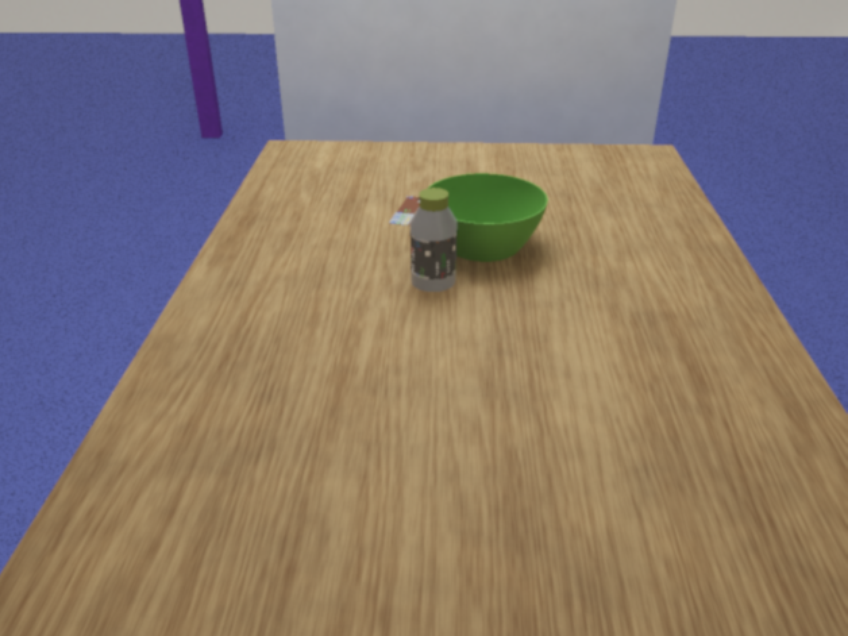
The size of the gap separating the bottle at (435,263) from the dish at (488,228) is 0.01 m.
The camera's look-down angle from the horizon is 33°.
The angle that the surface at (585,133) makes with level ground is 90°.
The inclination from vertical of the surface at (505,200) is 25°.
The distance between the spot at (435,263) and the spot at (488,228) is 0.07 m.
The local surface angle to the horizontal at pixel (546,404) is 0°.
